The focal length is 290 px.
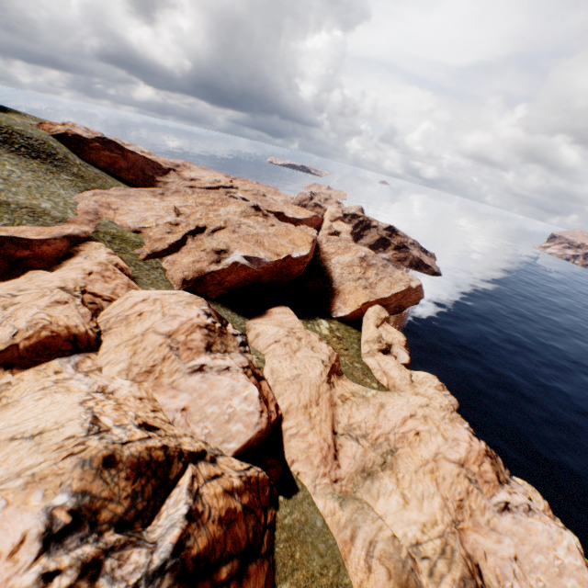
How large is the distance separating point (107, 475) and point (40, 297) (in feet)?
58.0

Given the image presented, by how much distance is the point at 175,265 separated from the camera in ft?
129

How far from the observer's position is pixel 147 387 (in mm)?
20328

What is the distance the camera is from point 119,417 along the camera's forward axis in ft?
46.0

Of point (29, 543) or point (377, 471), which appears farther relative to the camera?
point (377, 471)

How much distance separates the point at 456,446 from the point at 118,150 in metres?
79.4

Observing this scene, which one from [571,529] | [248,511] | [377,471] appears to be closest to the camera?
[248,511]

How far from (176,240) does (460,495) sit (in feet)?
141

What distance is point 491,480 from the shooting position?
2327 cm

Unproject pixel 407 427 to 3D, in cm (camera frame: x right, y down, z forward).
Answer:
(1000, 1179, 2592)

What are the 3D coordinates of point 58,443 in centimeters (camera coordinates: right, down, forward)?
(-914, 579, 1141)

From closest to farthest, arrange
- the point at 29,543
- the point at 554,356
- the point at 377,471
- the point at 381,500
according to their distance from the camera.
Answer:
the point at 29,543 → the point at 381,500 → the point at 377,471 → the point at 554,356

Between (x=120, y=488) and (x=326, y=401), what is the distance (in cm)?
1954

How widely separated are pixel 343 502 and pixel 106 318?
23102 mm

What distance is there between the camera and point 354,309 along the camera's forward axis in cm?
5225

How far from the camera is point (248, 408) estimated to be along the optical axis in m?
20.1

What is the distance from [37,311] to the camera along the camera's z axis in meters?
20.0

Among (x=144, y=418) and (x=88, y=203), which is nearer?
(x=144, y=418)

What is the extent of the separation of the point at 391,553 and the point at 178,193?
215 feet

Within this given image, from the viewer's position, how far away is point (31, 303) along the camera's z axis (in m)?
21.0

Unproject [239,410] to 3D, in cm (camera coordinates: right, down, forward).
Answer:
(-373, 792, 2005)

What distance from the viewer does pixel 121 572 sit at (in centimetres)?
934

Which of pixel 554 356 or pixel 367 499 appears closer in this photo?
pixel 367 499
